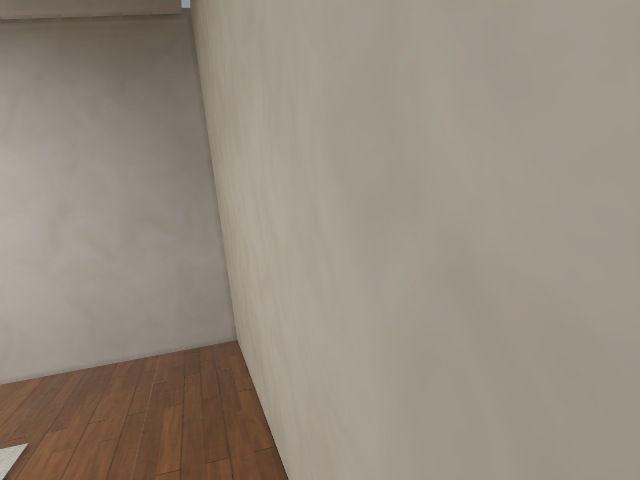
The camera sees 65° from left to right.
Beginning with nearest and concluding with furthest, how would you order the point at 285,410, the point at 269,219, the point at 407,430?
the point at 407,430 → the point at 269,219 → the point at 285,410

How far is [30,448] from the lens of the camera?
2962mm

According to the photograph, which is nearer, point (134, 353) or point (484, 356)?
point (484, 356)

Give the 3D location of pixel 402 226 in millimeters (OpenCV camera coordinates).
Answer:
(104, -17, 634)

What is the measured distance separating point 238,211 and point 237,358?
6.082 ft

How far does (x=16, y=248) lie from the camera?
4312mm

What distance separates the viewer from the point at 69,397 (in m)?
3.779

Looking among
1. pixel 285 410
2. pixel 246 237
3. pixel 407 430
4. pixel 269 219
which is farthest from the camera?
pixel 246 237

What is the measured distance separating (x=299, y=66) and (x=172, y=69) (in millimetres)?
3945

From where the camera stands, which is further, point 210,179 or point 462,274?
point 210,179

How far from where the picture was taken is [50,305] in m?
4.400

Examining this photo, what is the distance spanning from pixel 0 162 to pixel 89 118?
2.653 feet

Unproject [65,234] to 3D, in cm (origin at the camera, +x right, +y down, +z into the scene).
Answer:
(-222.4, -4.8, 440.2)

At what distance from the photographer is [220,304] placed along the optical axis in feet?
15.622

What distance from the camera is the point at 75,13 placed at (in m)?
4.268

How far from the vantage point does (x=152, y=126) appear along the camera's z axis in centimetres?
453.6

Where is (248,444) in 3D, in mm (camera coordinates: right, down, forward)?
(-379, 1083, 2667)

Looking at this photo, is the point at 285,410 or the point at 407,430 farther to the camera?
the point at 285,410

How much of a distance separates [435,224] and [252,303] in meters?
2.304

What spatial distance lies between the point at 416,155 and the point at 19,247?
15.140 ft

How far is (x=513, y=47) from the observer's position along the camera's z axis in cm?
38.3

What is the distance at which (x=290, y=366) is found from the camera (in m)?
1.729

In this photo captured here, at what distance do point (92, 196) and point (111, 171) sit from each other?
0.274 metres
